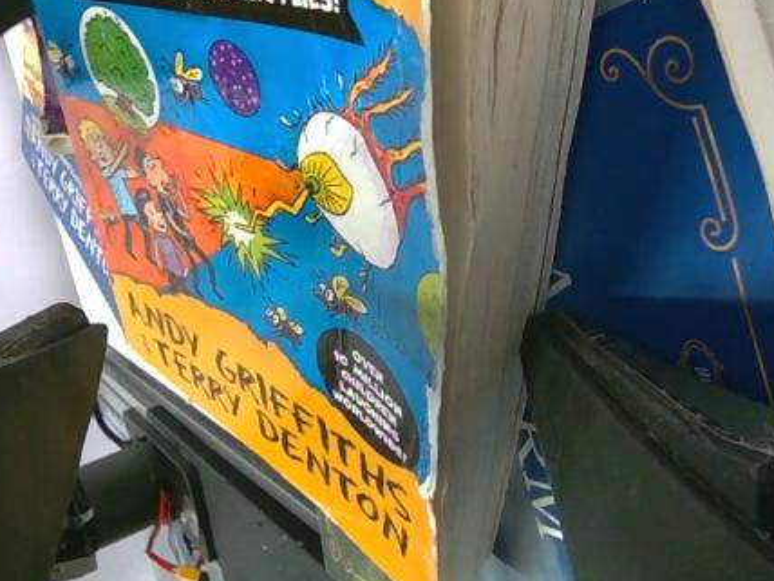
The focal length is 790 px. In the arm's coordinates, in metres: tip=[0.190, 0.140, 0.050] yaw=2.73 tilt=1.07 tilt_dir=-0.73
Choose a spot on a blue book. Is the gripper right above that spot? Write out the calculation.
Blue book: pixel (691, 266)
Going straight down, the gripper lands at: (311, 317)
Offset right in the picture ≈ 0.046 m
Offset up in the picture ≈ 0.027 m
Picture right, in the arm's axes = (cos(yaw), sin(yaw)) = (cos(2.73), sin(2.73)) = (-0.916, 0.400)
Picture up, in the arm's axes = (-sin(yaw), cos(yaw)) = (-0.400, -0.916)
Move = offset right × picture right + offset up × picture up = 0.046 × (-0.916, 0.400) + 0.027 × (-0.400, -0.916) = (-0.053, -0.006) m
Goal = tip + move = (0.190, 0.140) + (-0.053, -0.006) = (0.137, 0.134) m
Distance to move = √((-0.053)² + (-0.006)²) = 0.053 m
Lined up (within 0.02 m)? 0.053 ≥ 0.02, so no
